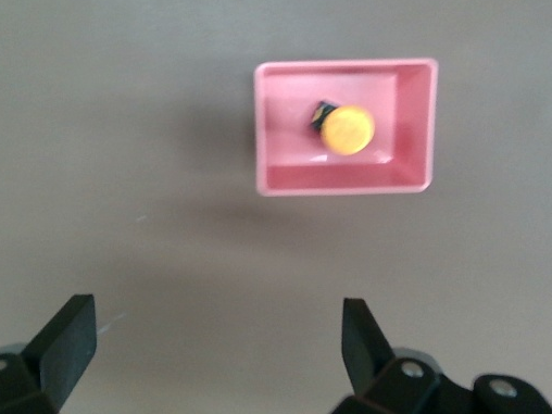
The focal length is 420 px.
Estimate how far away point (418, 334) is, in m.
0.46
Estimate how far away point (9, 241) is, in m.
0.44
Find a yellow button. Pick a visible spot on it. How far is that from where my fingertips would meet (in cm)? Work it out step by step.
Where the fingertips would meet: at (222, 308), depth ≈ 16.4 cm
Yellow button: at (348, 128), depth ≈ 33.3 cm
Ahead = object depth − fingertip depth = 33.3 − 16.4 = 16.9 cm
Right of the fingertips ≈ 8.8 cm
Down from the fingertips ≈ -8.0 cm
Total distance = √(ahead² + right² + down²) = √(16.9² + 8.8² + (-8.0)²) = 20.7 cm
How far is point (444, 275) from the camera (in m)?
0.45
